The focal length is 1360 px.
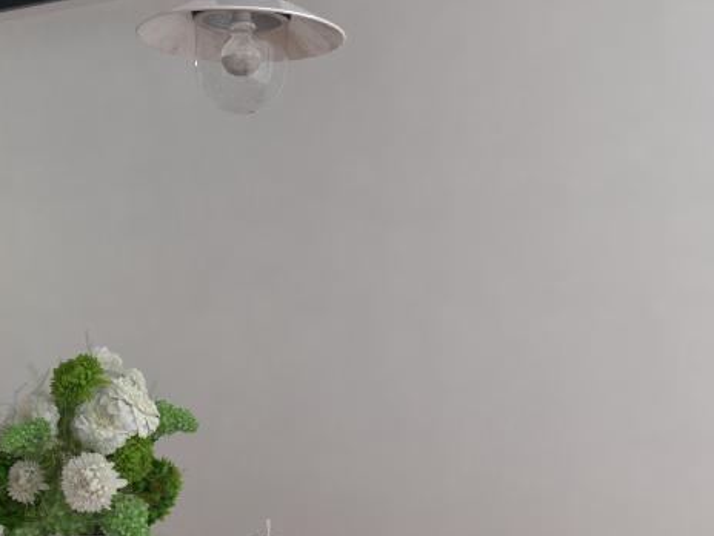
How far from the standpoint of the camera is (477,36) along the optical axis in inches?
161

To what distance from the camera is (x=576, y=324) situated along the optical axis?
12.6 ft

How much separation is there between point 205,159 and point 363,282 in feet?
2.53

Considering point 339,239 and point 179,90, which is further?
point 179,90

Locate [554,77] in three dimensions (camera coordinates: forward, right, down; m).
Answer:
(3.95, 0.57, -0.55)

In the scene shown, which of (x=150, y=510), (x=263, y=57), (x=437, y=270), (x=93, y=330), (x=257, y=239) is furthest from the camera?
(x=93, y=330)

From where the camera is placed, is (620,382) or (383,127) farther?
(383,127)

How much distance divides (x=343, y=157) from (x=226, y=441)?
3.30 feet

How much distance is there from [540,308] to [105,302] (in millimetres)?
1672

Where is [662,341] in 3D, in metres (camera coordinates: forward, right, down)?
(3.71, 0.83, 0.20)

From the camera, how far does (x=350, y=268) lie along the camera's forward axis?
427 centimetres

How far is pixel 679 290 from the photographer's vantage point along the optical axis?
370 cm

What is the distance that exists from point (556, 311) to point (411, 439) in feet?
1.98

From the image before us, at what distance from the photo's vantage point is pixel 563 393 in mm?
3853

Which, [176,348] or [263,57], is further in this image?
[176,348]

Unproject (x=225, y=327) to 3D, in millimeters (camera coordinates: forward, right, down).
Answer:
(4518, -434, 196)

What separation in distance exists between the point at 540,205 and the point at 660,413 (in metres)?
0.69

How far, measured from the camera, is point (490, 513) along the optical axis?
3.94 metres

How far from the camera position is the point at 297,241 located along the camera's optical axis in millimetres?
4390

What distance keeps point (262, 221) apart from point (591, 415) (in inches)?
51.2

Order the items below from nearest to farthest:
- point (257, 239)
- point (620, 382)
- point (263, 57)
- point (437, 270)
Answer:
point (263, 57) < point (620, 382) < point (437, 270) < point (257, 239)

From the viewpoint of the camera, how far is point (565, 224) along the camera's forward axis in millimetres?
3894

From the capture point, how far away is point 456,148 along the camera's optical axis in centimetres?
411
